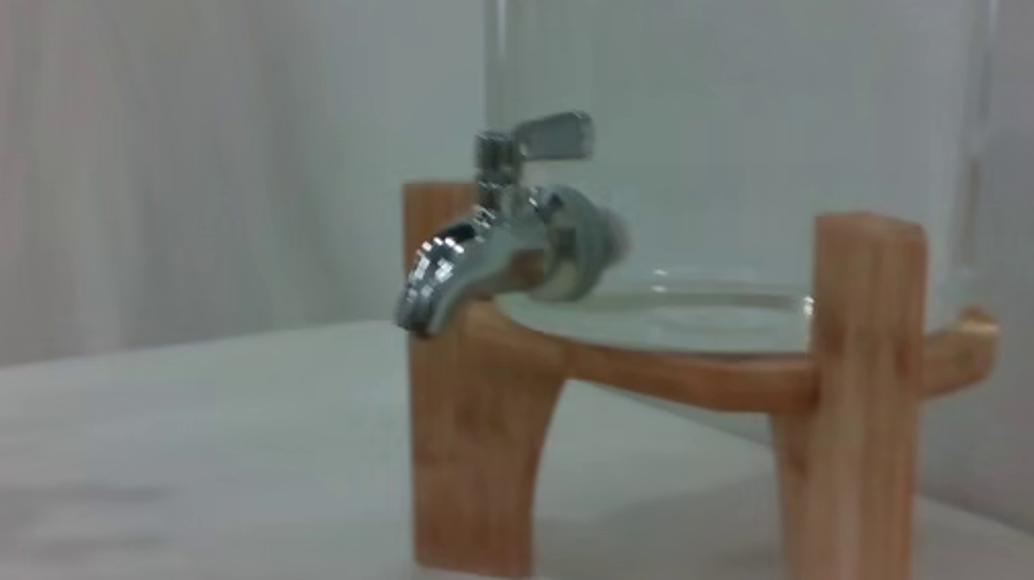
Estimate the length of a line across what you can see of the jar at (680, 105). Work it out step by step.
Physical size: about 14.2 cm
Edges: (489, 105), (983, 105)
Apparent size = 983 - 489 = 494 px
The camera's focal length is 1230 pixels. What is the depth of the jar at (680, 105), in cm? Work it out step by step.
Distance = focal length * physical size / apparent size = 1230 * 14.2 / 494 = 35.4 cm
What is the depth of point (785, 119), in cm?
33.5
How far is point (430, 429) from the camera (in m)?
0.451
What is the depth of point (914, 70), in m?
0.336
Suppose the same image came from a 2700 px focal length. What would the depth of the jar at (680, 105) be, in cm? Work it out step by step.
Distance = focal length * physical size / apparent size = 2700 * 14.2 / 494 = 77.6 cm
